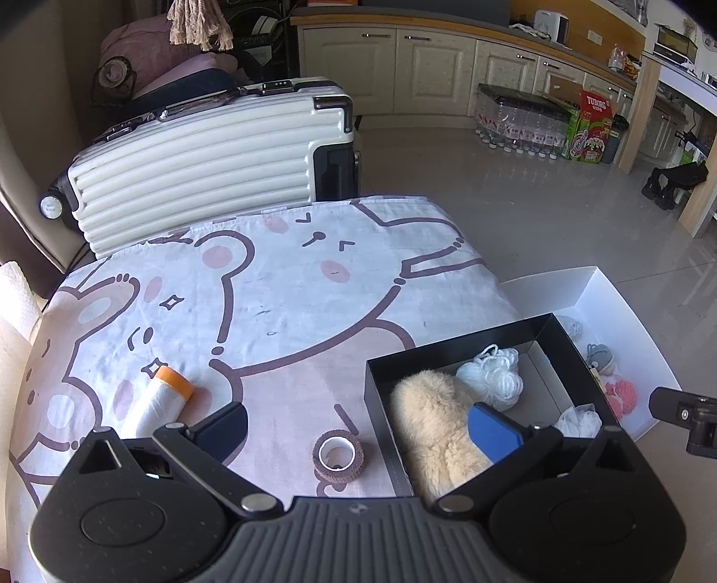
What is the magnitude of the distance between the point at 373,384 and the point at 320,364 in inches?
4.05

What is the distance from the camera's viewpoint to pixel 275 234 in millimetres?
469

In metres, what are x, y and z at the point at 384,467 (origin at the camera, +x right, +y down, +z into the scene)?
(0.024, 0.122, 0.275)

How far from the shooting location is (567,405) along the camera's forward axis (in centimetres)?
28.9

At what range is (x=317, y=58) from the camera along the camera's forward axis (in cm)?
92.1

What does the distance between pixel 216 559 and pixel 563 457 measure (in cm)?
9.2

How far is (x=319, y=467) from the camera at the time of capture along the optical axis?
25.2 cm

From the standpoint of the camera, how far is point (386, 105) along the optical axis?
3.726 feet

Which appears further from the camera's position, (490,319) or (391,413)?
(490,319)

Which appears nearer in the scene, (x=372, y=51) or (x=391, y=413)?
(x=391, y=413)

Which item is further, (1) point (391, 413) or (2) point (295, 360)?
(2) point (295, 360)

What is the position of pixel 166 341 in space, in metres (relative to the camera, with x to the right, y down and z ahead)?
(-0.230, 0.016, 0.357)

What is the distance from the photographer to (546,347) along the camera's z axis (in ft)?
1.027

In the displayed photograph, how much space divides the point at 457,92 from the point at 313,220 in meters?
1.162

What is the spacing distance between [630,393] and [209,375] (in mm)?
661

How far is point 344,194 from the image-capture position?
1.760 ft

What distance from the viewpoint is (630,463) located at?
0.063m

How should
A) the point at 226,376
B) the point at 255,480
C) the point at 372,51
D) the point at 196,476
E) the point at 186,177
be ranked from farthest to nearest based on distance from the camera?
1. the point at 372,51
2. the point at 186,177
3. the point at 226,376
4. the point at 255,480
5. the point at 196,476

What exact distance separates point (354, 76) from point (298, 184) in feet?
2.960

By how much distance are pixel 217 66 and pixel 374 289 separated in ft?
1.853

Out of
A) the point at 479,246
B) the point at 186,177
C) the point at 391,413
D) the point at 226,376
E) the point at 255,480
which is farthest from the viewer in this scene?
the point at 479,246

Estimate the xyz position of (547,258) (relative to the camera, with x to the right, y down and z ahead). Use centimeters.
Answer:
(47.1, -17.1, 72.0)

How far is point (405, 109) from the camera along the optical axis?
1.163 meters
